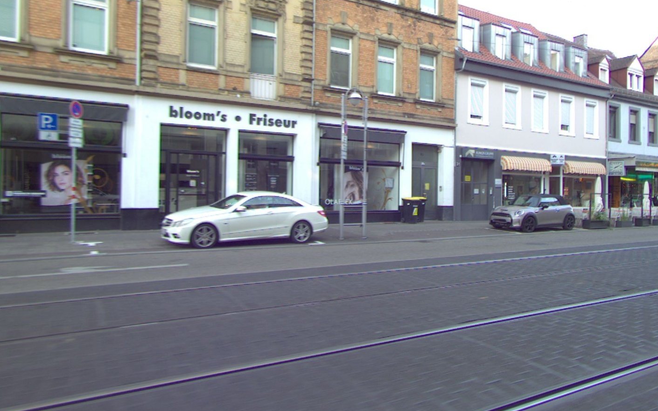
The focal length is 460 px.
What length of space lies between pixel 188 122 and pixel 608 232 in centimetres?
1535

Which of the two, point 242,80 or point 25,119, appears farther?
point 242,80

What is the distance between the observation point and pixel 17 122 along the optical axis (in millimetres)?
14527

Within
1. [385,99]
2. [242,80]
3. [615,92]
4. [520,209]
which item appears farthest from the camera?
[615,92]

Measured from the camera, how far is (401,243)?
13109 millimetres

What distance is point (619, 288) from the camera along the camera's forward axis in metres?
6.58

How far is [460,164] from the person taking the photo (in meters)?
22.1

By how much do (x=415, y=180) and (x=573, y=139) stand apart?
1151 cm

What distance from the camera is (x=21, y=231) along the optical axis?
43.5 ft

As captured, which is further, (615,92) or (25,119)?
(615,92)

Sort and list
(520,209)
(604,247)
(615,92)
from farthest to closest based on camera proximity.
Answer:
(615,92), (520,209), (604,247)

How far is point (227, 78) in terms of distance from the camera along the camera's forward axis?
622 inches

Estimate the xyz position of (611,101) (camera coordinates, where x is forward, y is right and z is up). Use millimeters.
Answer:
(27672, 17400, 6184)

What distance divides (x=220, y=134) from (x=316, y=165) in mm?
3825

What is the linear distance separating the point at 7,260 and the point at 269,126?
928 cm

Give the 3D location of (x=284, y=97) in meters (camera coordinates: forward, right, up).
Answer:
(16.79, -1.63, 3.83)

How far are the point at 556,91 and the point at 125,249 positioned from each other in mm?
23588

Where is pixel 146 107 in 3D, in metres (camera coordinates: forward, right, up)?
(14.61, -5.81, 3.00)

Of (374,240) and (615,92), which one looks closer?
(374,240)

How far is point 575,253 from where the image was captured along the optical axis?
10238 millimetres

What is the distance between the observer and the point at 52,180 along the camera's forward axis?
14110 mm

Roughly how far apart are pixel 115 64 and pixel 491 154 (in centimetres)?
1681

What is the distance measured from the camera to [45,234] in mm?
12618
